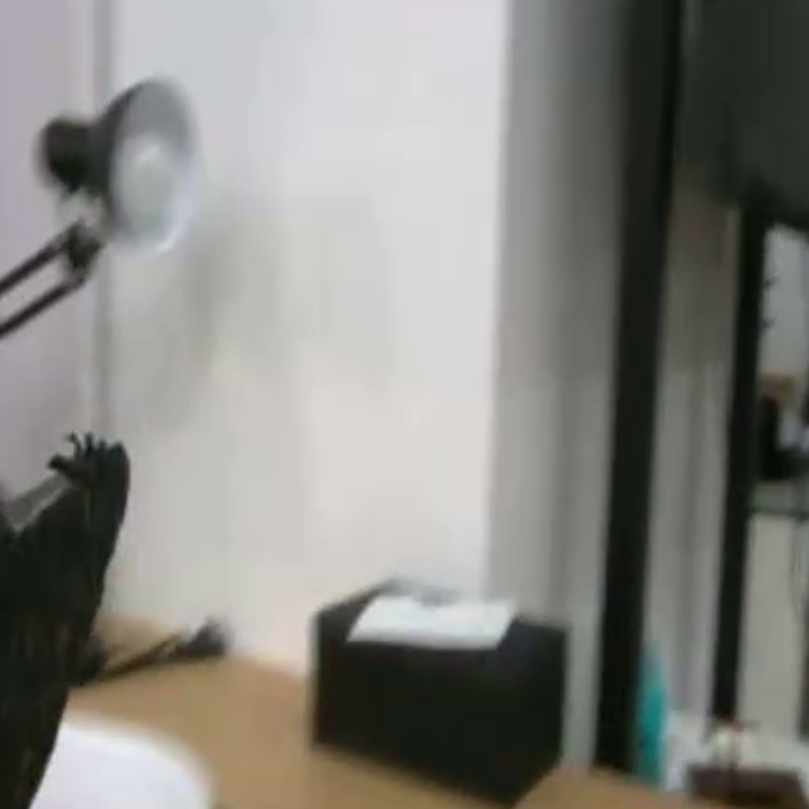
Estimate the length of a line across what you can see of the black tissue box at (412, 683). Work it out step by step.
Real size ≈ 21.9 cm
Edge pixels: (314, 656), (561, 725)
Size in pixels = √((561 - 314)² + (725 - 656)²) = 256 px
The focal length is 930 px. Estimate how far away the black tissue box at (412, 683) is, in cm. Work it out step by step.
Distance = focal length · real size / size in pixels = 930 · 21.9 / 256 = 79.6 cm
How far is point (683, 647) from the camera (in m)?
1.36
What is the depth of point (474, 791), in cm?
74.5
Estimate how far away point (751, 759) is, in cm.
122.8
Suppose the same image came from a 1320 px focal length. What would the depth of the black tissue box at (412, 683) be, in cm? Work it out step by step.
Distance = focal length · real size / size in pixels = 1320 · 21.9 / 256 = 112.9 cm
